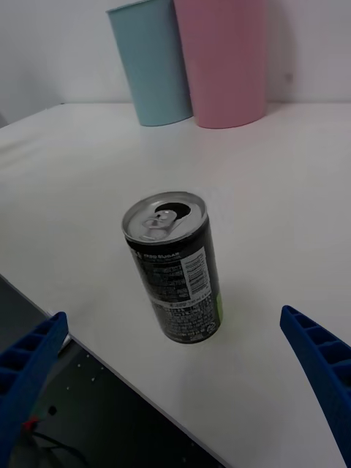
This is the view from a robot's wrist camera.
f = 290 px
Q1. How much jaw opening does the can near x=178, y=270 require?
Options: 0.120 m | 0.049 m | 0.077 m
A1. 0.049 m

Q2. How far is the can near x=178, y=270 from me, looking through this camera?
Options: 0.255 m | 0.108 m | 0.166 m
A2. 0.166 m

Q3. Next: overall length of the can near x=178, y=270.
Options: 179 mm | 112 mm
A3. 112 mm

